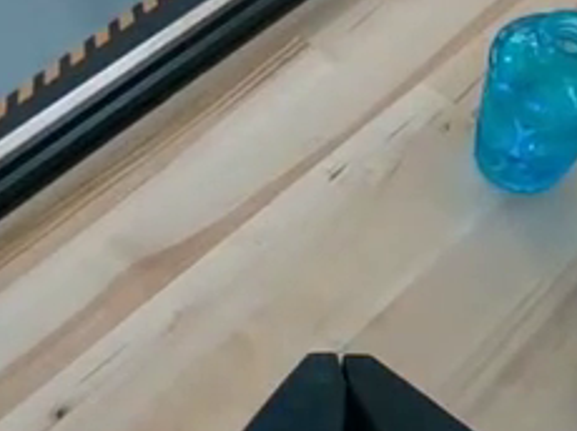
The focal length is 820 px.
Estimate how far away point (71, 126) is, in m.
0.467
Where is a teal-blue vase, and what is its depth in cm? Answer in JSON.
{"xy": [555, 66], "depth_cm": 38.8}
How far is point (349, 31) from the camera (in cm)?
51.6
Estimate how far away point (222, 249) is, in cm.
44.1
